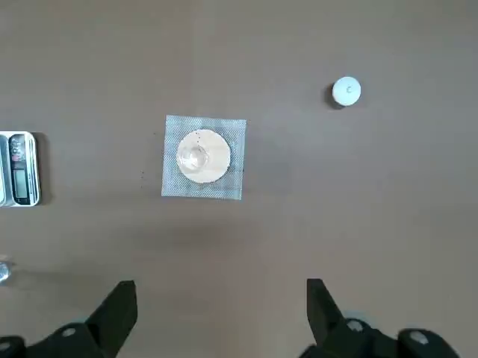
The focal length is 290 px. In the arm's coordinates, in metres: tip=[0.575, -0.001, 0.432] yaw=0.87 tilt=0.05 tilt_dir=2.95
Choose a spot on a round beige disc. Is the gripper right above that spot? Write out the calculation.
Round beige disc: pixel (203, 156)
Going straight down, the gripper lands at: (239, 200)
Error right in the image ≈ -0.055 m
Error up in the image ≈ 0.070 m
Image right, in the arm's axes = (cos(yaw), sin(yaw)) = (cos(0.87), sin(0.87)) = (0.645, 0.764)
Image up, in the arm's axes = (-sin(yaw), cos(yaw)) = (-0.764, 0.645)
Move = error right * image right + error up * image up = -0.055 * (0.645, 0.764) + 0.070 * (-0.764, 0.645) = (-0.089, 0.003) m
Goal = tip + move = (0.575, -0.001) + (-0.089, 0.003) = (0.486, 0.002) m
Distance to move = sqrt((-0.089)^2 + 0.003^2) = 0.089 m
Lined up (within 0.02 m)? 0.089 >= 0.02, so no
